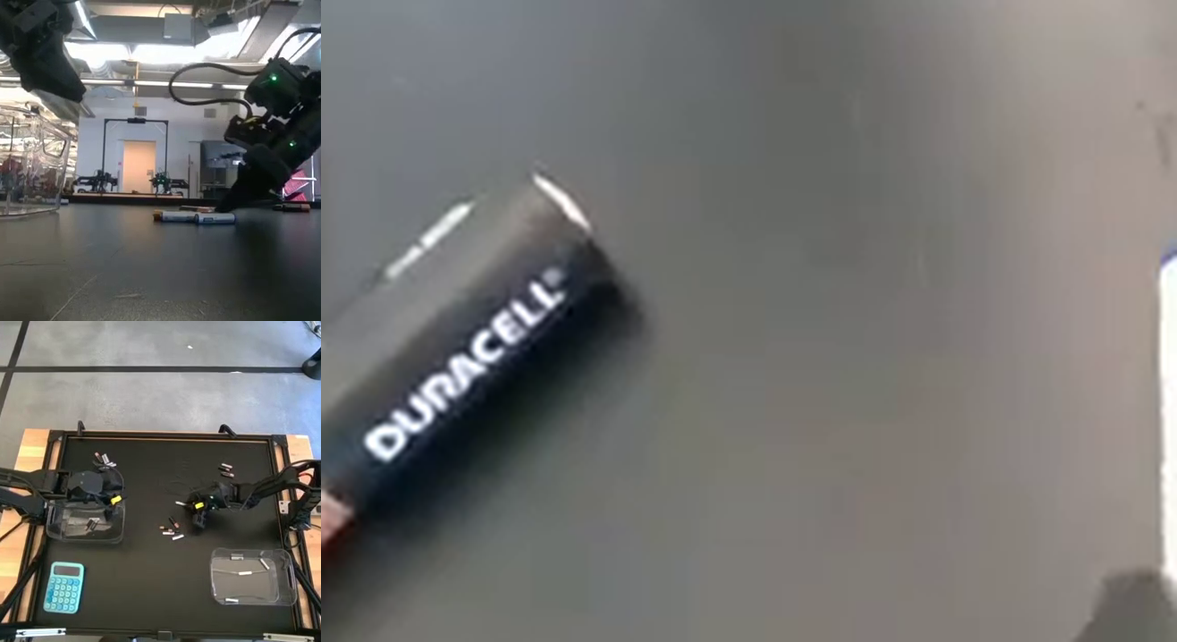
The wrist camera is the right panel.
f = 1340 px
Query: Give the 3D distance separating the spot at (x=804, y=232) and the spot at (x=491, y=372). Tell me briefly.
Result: Looks like 2.8 cm.
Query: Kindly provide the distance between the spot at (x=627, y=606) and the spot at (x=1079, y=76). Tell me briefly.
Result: Roughly 5.9 cm.
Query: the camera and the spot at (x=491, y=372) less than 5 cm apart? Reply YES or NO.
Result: NO
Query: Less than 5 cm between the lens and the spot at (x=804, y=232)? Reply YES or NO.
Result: NO
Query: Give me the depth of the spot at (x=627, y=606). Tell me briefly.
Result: I'd say 10.7 cm.
